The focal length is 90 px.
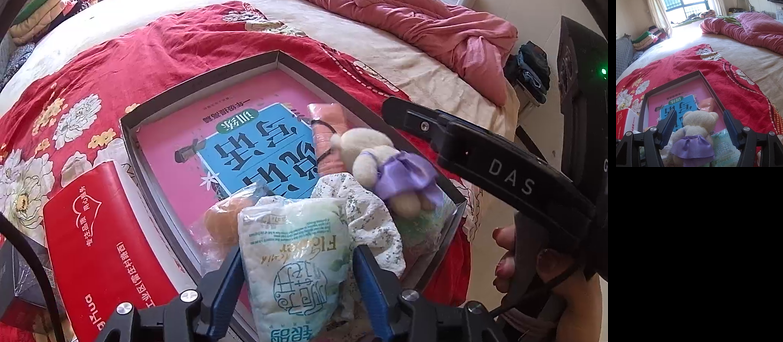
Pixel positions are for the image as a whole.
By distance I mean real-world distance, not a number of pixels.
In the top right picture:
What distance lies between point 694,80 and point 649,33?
189.2cm

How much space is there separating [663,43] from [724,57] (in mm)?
1345

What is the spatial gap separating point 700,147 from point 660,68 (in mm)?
514

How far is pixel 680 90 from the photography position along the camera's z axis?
11.89 inches

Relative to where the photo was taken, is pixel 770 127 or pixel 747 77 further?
pixel 747 77

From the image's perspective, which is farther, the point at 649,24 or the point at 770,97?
the point at 649,24

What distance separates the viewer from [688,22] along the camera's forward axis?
7.759ft

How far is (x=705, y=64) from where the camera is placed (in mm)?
361

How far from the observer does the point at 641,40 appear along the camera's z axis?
4.894ft

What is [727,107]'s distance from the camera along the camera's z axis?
0.207 m

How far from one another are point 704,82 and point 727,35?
1.978 ft

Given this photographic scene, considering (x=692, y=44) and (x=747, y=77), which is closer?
(x=747, y=77)

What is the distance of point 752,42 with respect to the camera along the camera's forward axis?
433mm

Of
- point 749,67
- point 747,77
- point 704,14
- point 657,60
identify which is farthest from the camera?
point 704,14

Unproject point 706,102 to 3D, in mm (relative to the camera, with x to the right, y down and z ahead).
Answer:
(18, 45, 215)

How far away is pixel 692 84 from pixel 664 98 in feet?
0.341

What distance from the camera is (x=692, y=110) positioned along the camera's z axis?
0.747 feet

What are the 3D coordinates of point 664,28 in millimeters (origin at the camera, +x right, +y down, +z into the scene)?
(-996, -1565, 2089)

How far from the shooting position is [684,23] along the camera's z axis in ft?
7.742

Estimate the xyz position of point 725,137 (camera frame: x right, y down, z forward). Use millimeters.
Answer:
(44, 91, 131)

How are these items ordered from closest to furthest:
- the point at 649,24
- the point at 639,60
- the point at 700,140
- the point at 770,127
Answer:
the point at 700,140
the point at 770,127
the point at 639,60
the point at 649,24

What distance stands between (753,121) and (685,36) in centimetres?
131.7

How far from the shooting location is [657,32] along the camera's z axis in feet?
6.414
